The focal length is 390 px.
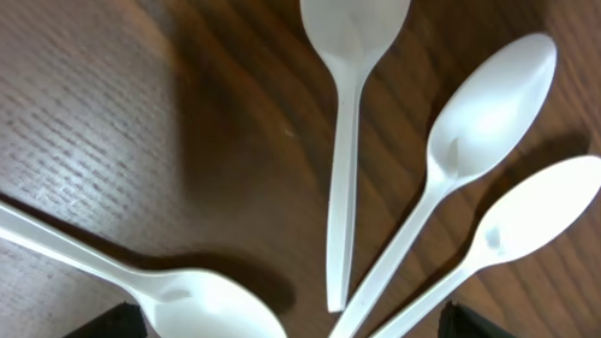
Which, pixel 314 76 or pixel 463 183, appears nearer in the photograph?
pixel 314 76

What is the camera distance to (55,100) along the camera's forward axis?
0.407ft

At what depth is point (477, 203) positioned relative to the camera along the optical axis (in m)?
0.177

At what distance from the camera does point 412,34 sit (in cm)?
14.5

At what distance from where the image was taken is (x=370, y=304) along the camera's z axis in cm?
18.0

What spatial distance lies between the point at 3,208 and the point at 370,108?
0.135 m

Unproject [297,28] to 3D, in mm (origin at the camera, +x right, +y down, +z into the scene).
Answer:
(-1, -48, 135)

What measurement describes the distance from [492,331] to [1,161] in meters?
0.150

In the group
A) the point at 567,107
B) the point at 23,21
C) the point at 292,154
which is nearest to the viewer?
the point at 23,21

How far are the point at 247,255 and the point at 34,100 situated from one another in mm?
93

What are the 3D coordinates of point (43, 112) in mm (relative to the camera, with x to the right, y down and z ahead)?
(-84, -18, 124)

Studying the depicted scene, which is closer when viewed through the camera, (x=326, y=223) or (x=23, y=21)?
(x=23, y=21)

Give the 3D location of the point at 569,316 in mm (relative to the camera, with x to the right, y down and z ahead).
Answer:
(151, 83, 218)

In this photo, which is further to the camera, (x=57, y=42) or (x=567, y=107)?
(x=567, y=107)

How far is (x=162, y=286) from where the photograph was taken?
147 millimetres

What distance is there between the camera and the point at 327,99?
0.476ft

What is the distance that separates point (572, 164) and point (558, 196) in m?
0.015

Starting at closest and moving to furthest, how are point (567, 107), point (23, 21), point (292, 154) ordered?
point (23, 21)
point (292, 154)
point (567, 107)

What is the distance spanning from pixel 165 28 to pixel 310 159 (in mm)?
68

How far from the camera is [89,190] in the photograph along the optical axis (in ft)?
0.444

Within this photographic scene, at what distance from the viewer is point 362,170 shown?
0.158 m

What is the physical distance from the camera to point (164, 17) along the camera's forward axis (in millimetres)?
124

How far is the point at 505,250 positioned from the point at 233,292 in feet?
0.407
